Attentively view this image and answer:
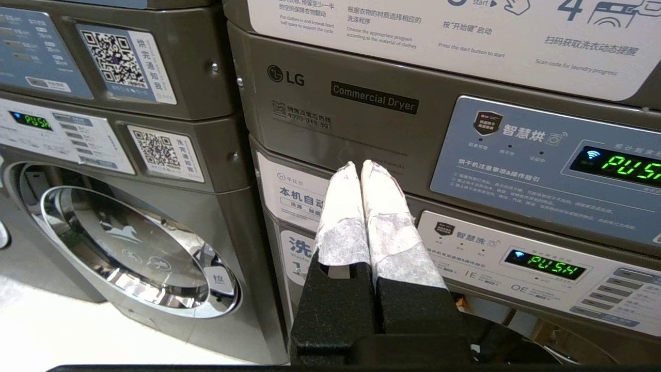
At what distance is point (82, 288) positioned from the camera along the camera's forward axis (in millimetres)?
1171

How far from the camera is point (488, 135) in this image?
0.267 m

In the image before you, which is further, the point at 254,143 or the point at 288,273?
the point at 288,273

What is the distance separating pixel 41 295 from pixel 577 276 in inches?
67.03

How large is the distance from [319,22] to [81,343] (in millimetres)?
1442

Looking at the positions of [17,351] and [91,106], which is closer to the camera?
[91,106]

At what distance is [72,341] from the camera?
117.6 cm

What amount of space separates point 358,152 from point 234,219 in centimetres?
32.1

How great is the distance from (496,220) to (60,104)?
1.847 feet

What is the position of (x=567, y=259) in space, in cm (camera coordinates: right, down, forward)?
(23.0, 7.2, 32.6)

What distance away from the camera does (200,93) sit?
40.0 centimetres

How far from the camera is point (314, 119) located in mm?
323

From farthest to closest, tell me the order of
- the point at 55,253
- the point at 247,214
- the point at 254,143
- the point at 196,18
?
the point at 55,253
the point at 247,214
the point at 254,143
the point at 196,18

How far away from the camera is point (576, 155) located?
0.830 feet

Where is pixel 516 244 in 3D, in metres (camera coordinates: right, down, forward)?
(0.184, 0.059, 0.335)

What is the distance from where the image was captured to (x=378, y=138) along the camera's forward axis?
0.307m

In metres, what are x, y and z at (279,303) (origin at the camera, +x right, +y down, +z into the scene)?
(-0.131, 0.289, 0.823)

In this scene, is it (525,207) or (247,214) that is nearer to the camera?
(525,207)

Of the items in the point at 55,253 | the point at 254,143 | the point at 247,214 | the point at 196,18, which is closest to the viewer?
the point at 196,18

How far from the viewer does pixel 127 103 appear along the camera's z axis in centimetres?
42.7

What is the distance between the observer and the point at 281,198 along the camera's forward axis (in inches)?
17.20

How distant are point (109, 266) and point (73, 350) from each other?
536 millimetres

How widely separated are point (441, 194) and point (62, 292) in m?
1.507
